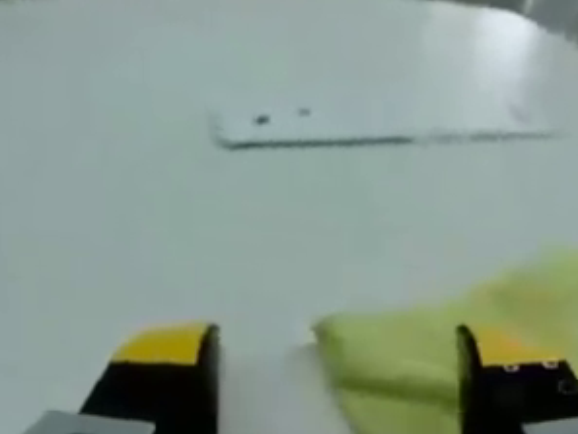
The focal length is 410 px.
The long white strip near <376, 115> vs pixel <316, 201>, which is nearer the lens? pixel <316, 201>
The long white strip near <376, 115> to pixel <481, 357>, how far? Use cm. 22.7
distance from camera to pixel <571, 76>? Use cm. 45.3
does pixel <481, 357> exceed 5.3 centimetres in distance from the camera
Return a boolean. True
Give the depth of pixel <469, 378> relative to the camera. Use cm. 8.9
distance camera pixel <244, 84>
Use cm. 31.9
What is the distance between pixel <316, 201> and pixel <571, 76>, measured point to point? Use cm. 48.5
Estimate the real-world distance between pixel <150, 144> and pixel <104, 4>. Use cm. 45.4
